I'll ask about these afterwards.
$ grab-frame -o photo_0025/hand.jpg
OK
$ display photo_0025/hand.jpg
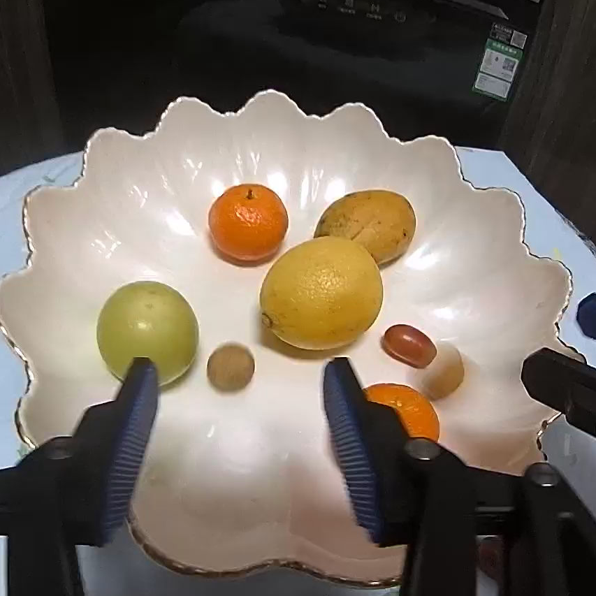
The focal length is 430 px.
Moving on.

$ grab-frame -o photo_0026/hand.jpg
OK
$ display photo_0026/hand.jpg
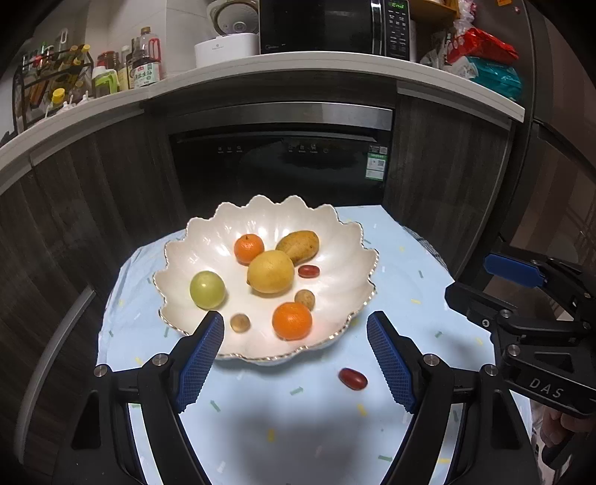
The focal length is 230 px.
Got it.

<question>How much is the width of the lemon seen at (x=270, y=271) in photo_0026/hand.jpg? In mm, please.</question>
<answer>roughly 60 mm</answer>
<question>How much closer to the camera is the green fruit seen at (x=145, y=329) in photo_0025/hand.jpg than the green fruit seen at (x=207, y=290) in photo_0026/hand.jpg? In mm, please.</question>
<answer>88 mm</answer>
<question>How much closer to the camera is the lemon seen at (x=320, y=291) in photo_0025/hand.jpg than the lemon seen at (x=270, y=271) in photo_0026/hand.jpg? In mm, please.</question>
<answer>89 mm</answer>
